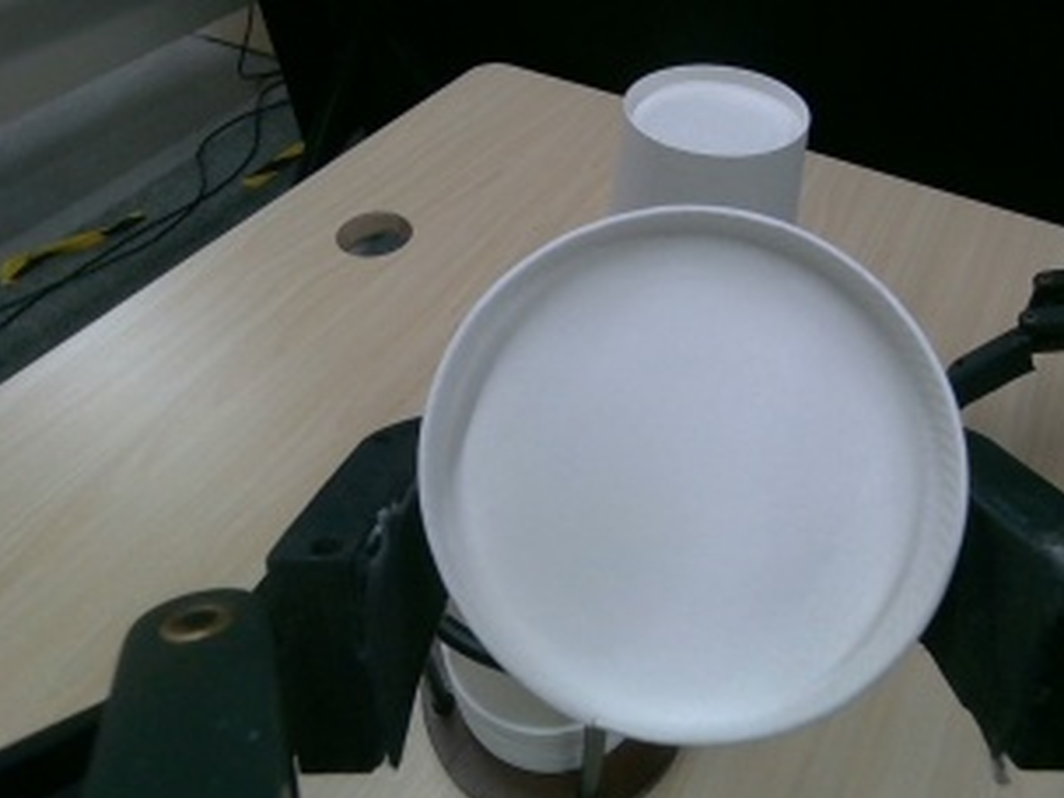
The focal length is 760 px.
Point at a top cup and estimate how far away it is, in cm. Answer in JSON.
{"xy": [715, 117], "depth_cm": 21.3}
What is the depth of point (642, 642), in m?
0.077
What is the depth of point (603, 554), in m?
0.079
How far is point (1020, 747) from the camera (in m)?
0.074
